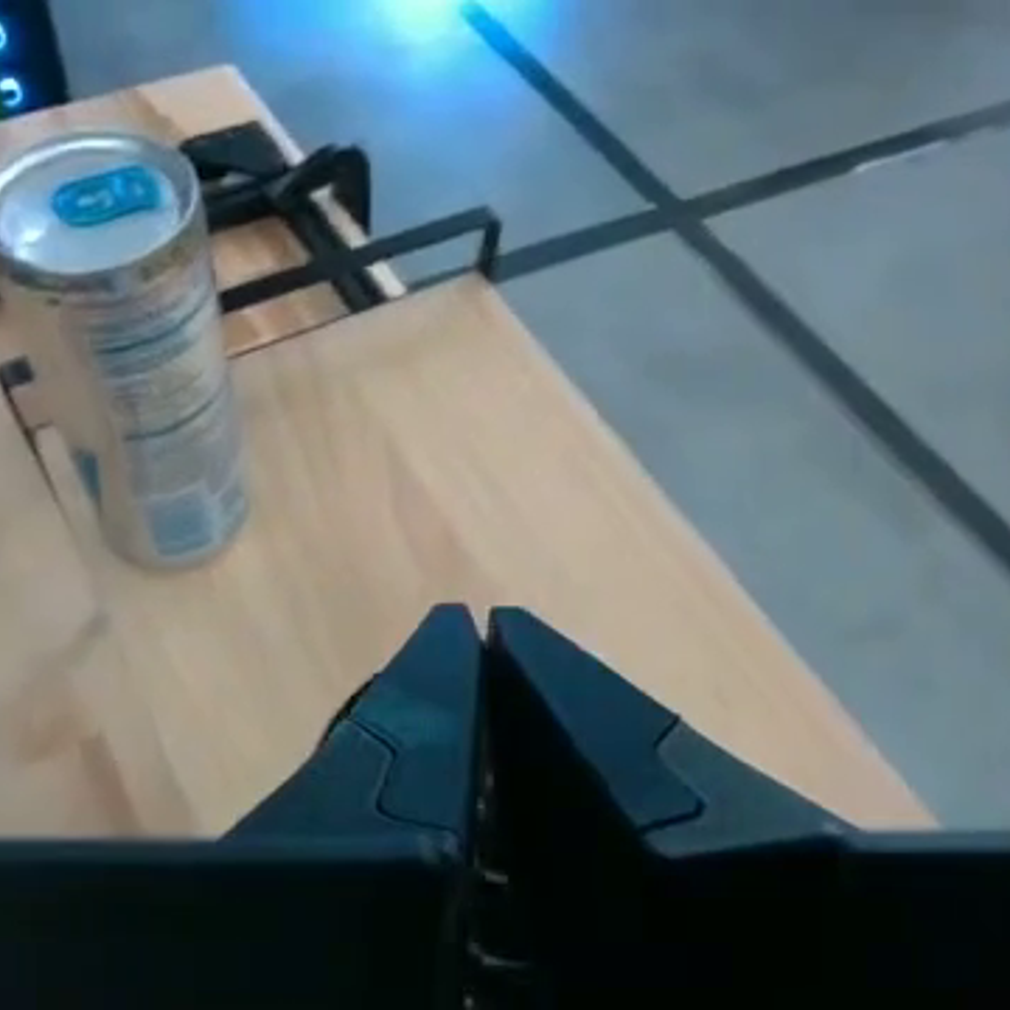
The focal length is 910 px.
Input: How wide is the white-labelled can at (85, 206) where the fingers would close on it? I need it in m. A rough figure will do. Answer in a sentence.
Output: The white-labelled can at (85, 206) is roughly 0.05 meters across.
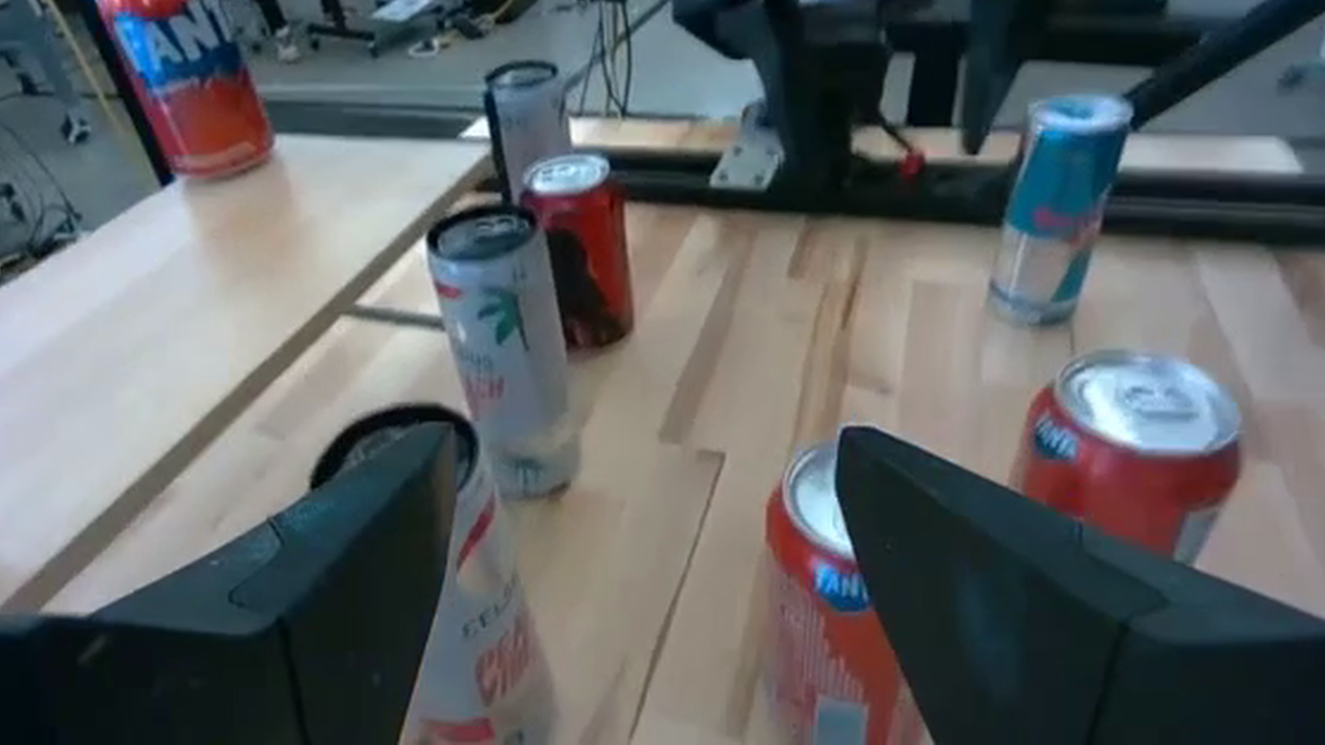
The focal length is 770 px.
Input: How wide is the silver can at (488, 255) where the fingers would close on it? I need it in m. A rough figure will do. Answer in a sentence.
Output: The silver can at (488, 255) is roughly 0.05 meters across.
